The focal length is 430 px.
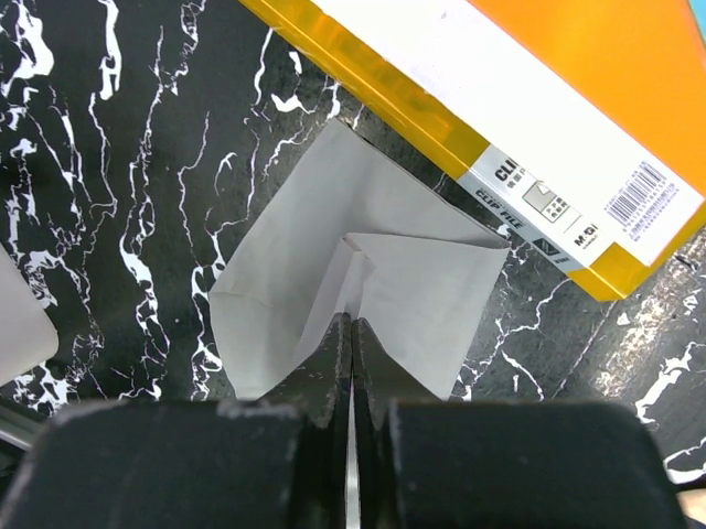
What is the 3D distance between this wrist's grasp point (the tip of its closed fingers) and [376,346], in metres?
0.037

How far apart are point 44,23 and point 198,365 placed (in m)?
0.224

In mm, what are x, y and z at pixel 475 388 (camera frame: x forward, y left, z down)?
(251, -69, 69)

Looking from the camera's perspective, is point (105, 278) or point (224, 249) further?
point (105, 278)

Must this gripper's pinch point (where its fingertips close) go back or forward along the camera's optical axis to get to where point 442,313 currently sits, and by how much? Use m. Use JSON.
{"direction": "forward", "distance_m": 0.088}

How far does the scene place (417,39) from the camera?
0.562 ft

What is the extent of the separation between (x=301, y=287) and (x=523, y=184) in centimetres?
13.5

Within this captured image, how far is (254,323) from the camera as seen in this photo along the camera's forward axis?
0.275 meters

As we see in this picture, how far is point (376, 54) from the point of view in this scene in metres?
0.188

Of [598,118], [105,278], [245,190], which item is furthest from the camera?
[105,278]

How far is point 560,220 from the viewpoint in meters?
0.192

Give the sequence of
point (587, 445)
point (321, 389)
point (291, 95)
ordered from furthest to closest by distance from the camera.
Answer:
point (291, 95)
point (321, 389)
point (587, 445)

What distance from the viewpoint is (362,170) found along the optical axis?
22.5 cm

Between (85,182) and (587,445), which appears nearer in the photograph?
(587,445)

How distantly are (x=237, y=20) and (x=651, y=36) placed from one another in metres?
0.184

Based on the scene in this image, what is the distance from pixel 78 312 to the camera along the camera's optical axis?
1.026 feet

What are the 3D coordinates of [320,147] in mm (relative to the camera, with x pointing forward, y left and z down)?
(227, 19, -64)

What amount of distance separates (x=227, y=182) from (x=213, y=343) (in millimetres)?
111

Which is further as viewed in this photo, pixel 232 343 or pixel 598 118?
pixel 232 343

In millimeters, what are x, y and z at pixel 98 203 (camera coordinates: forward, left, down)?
(275, 166, -42)

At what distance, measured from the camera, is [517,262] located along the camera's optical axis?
22.1 centimetres

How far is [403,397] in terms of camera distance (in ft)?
0.262

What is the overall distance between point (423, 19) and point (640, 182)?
109 mm

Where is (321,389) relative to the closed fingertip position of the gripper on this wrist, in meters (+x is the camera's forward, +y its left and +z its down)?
(-0.065, 0.005, 0.004)

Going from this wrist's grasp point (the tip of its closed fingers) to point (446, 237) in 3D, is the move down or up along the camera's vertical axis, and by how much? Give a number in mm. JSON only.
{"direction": "up", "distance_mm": 36}

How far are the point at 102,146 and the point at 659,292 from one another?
12.54 inches

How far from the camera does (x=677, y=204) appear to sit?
17.3cm
